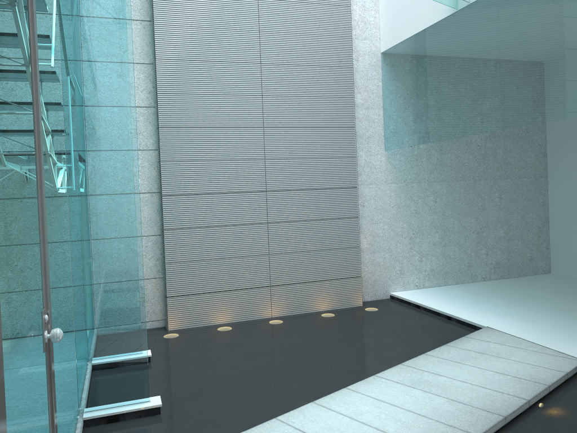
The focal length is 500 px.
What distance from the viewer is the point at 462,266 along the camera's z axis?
5.85m

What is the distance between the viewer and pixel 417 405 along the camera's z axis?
2.68 m

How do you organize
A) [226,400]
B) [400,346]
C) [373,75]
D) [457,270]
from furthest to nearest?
[457,270]
[373,75]
[400,346]
[226,400]

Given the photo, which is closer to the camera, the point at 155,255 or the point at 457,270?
the point at 155,255

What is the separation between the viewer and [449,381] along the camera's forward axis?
2976 millimetres

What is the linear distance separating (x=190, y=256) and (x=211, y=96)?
1.51 meters

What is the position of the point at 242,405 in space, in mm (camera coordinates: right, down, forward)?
(-268, 1202, 2910)

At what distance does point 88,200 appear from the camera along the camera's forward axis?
2764 mm

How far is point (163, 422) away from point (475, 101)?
10.8 feet

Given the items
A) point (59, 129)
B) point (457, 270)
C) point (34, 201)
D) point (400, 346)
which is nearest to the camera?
point (34, 201)

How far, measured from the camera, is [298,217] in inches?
196

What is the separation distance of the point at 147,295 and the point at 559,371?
3.41m

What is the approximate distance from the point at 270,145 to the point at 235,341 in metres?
1.88

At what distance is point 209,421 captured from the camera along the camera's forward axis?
273 centimetres

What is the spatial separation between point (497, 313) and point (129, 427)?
3278mm

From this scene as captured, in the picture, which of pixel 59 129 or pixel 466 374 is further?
pixel 466 374

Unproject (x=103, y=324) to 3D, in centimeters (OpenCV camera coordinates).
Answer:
(-103, 70, 279)

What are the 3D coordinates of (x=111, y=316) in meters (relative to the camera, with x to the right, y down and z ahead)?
(-0.99, 0.66, 2.81)

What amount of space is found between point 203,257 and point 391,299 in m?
2.16

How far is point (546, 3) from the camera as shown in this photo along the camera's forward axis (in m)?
3.39

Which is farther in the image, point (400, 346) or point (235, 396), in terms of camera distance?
point (400, 346)

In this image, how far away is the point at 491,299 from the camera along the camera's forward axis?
5040 millimetres

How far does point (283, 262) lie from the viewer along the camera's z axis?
16.2 ft
